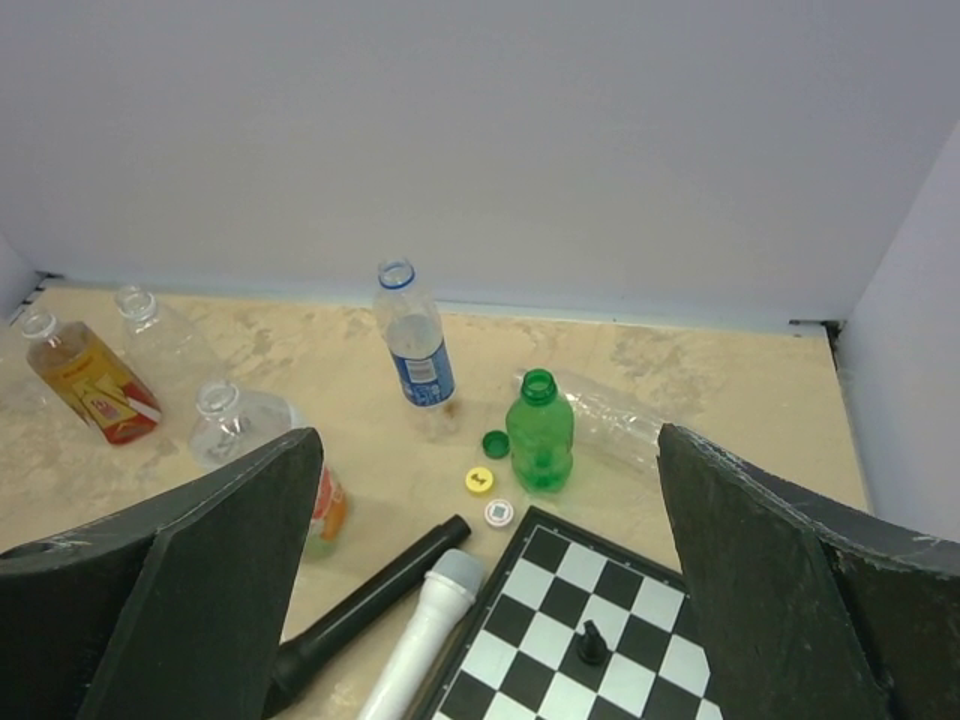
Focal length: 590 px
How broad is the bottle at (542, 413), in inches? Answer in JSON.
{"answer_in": 2.3}
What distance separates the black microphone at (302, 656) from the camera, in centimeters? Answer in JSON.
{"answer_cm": 48.0}
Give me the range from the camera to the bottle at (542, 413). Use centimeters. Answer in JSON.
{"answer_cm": 50.6}
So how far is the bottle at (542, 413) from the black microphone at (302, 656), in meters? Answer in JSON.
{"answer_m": 0.281}
